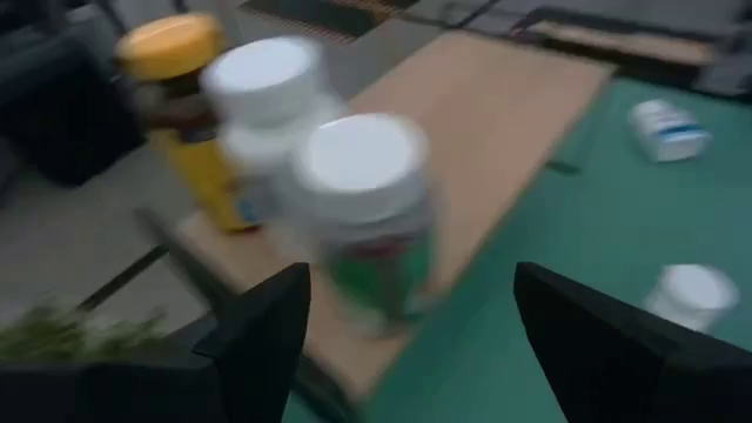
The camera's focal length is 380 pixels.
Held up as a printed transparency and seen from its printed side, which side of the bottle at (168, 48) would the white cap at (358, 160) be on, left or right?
right
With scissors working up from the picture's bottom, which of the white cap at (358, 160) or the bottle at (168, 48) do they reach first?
the white cap
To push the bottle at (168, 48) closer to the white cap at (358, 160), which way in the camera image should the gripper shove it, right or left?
right
